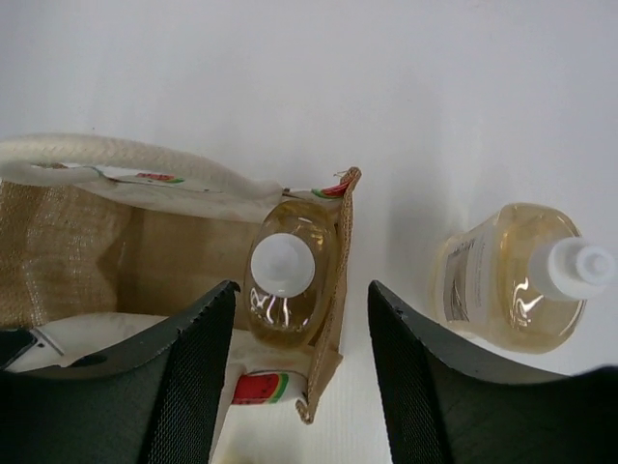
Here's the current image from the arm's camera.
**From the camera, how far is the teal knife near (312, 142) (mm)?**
Can't see any teal knife.

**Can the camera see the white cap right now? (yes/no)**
Yes.

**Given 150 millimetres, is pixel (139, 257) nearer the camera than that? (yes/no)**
No.

